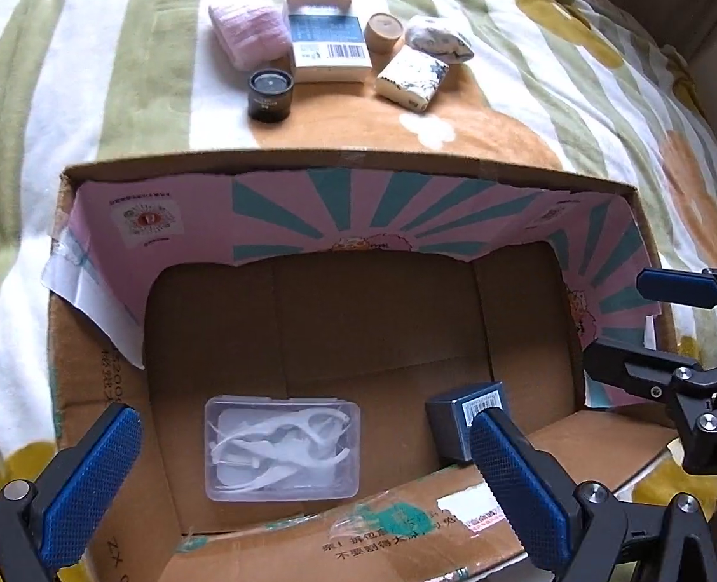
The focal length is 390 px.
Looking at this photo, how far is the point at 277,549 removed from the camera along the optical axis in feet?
0.485

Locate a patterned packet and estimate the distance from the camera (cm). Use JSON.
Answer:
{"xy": [413, 75], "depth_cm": 30.1}

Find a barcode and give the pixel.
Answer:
(484, 403)

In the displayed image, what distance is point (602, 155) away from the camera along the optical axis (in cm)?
36.3

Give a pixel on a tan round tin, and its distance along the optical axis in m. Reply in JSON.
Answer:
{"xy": [384, 33], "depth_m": 0.300}

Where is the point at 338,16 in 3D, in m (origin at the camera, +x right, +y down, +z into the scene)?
(-0.010, -0.247, 0.290)

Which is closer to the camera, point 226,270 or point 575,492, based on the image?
point 575,492

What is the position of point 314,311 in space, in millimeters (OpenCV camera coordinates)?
(-25, 12, 226)

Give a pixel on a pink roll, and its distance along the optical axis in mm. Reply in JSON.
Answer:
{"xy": [246, 33], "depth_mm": 258}

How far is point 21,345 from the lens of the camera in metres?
0.167

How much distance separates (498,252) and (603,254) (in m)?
0.082

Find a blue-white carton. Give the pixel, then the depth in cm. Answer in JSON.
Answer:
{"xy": [329, 42], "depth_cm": 28.5}

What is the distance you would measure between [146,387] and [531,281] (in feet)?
0.873

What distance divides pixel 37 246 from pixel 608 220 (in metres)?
0.398

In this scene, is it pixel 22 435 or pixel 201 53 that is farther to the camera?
pixel 201 53

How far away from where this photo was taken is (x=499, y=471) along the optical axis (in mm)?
93

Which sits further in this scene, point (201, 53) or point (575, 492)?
point (201, 53)

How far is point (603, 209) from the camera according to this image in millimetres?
231

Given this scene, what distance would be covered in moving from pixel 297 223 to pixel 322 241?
0.028 metres

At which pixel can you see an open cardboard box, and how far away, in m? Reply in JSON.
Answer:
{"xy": [434, 551], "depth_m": 0.135}

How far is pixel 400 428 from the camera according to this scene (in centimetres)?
22.3

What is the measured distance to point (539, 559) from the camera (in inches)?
2.58

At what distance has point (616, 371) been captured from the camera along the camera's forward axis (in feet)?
0.426
